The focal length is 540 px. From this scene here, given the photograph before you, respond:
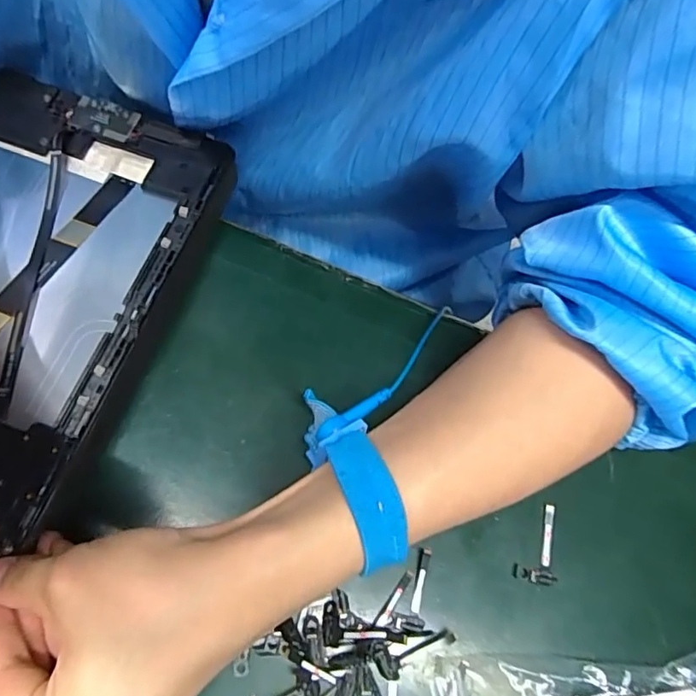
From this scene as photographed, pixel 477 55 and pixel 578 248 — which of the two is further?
pixel 578 248

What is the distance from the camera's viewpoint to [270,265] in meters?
0.305

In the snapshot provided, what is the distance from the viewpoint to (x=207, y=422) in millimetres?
265

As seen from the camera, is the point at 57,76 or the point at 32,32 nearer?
the point at 32,32

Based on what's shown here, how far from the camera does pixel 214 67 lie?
196mm

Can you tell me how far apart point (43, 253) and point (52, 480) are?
0.117 m

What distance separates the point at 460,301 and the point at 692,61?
0.257 metres

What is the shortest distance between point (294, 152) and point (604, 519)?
0.239 m

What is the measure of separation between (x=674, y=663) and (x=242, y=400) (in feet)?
0.735

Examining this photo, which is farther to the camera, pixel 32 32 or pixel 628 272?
pixel 32 32

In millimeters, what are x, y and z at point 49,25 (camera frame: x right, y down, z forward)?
(-162, -174, 285)

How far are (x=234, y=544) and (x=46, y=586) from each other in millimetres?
67

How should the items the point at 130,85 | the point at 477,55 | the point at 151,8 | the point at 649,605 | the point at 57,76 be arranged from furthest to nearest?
the point at 57,76, the point at 130,85, the point at 649,605, the point at 151,8, the point at 477,55

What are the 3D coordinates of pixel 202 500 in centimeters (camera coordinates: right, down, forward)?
(-7.1, 7.4, 25.2)

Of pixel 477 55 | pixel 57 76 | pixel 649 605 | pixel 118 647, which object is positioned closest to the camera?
pixel 118 647

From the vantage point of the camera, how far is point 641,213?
21.5cm

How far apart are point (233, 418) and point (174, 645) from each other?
11.9 centimetres

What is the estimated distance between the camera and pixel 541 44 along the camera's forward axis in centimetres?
17.4

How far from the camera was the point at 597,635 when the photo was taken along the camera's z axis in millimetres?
245

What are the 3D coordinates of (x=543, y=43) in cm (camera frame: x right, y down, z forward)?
(5.7, -9.1, 17.4)

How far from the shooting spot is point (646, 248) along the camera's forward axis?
224 mm

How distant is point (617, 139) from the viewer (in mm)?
191

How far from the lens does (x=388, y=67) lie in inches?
9.67
